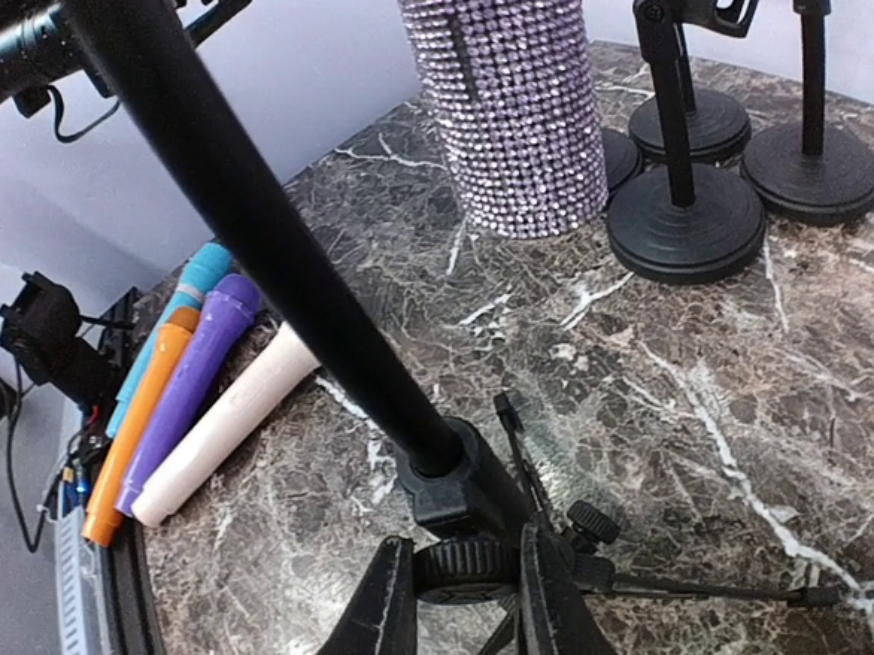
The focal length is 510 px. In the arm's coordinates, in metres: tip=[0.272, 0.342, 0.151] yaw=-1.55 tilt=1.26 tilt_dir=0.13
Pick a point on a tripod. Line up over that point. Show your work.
Tripod: pixel (466, 497)
Where the gripper would land: (575, 635)
Gap right in the image ≈ 0.002 m
Gap up in the image ≈ 0.011 m
Image right, in the arm's axes = (cos(yaw), sin(yaw)) = (cos(-1.55), sin(-1.55)) = (0.021, -1.000)
Image up, in the arm's axes = (-sin(yaw), cos(yaw)) = (1.000, 0.021)
Move = gap right × image right + gap up × image up = 0.002 × (0.021, -1.000) + 0.011 × (1.000, 0.021) = (0.011, -0.002) m
Goal = tip + move = (0.272, 0.342) + (0.011, -0.002) = (0.283, 0.340) m
Distance to move = √(0.011² + (-0.002)²) = 0.011 m
Already lined up (within 0.02 m)? 0.011 < 0.02, so yes
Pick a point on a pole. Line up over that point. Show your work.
Pole: pixel (130, 35)
Where the gripper would land: (575, 635)
Gap right in the image ≈ -0.004 m
Gap up in the image ≈ 0.021 m
Image right, in the arm's axes = (cos(yaw), sin(yaw)) = (cos(-1.55), sin(-1.55)) = (0.021, -1.000)
Image up, in the arm's axes = (-sin(yaw), cos(yaw)) = (1.000, 0.021)
Move = gap right × image right + gap up × image up = -0.004 × (0.021, -1.000) + 0.021 × (1.000, 0.021) = (0.021, 0.004) m
Goal = tip + move = (0.272, 0.342) + (0.021, 0.004) = (0.293, 0.346) m
Distance to move = √(0.021² + 0.004²) = 0.021 m
Already lined up (within 0.02 m)? 0.021 ≥ 0.02, so no
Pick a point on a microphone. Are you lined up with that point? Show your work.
Microphone: pixel (287, 360)
Where the gripper would land: (575, 635)
Gap right in the image ≈ -0.172 m
Gap up in the image ≈ 0.183 m
Image right, in the arm's axes = (cos(yaw), sin(yaw)) = (cos(-1.55), sin(-1.55)) = (0.021, -1.000)
Image up, in the arm's axes = (-sin(yaw), cos(yaw)) = (1.000, 0.021)
Move = gap right × image right + gap up × image up = -0.172 × (0.021, -1.000) + 0.183 × (1.000, 0.021) = (0.179, 0.176) m
Goal = tip + move = (0.272, 0.342) + (0.179, 0.176) = (0.451, 0.518) m
Distance to move = √(0.179² + 0.176²) = 0.251 m
Lined up (within 0.02 m)? 0.251 ≥ 0.02, so no
